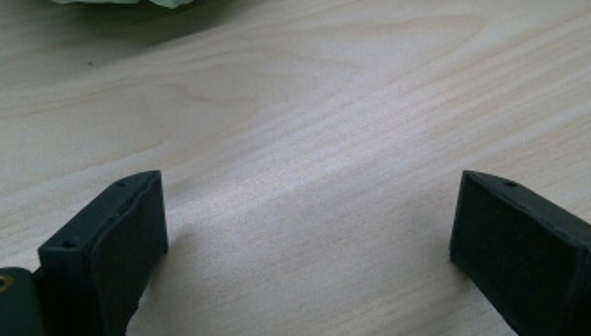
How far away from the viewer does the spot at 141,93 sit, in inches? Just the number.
5.1

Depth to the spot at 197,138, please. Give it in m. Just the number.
0.121

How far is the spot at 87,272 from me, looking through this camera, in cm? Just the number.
6.0

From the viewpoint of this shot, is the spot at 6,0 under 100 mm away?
No

